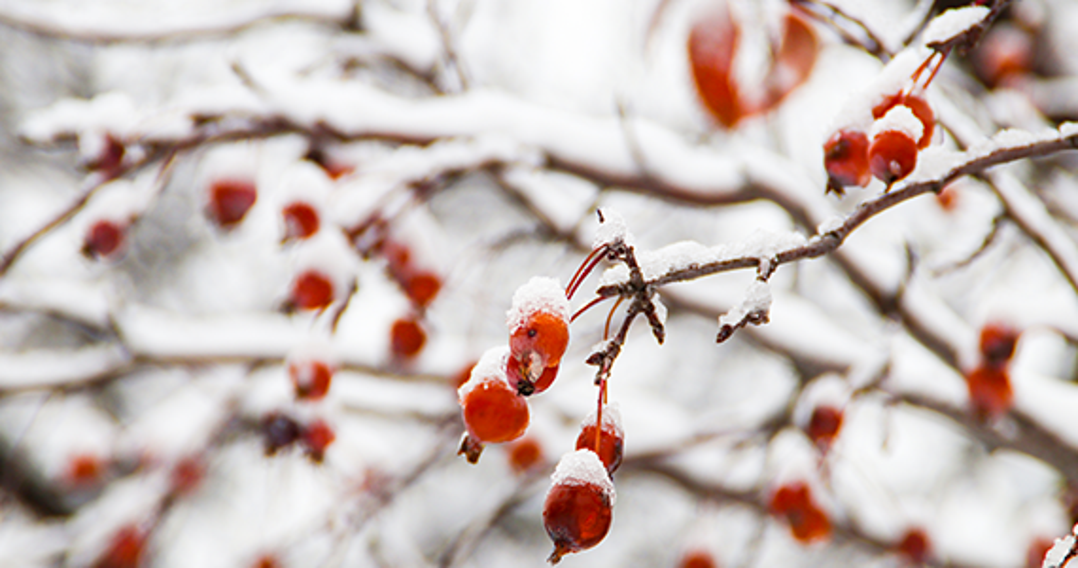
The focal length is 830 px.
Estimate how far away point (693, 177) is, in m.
0.21
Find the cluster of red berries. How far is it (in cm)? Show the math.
Pixel: (993, 372)
Edges: (988, 419), (999, 324)
Apparent size = sqrt((999 - 988)^2 + (419 - 324)^2) = 96 px
True size ≈ 2.2 cm
Depth = focal length * true size / apparent size = 830 * 2.2 / 96 = 19.0 cm
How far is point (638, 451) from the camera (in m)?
0.27
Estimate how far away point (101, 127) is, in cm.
17.6
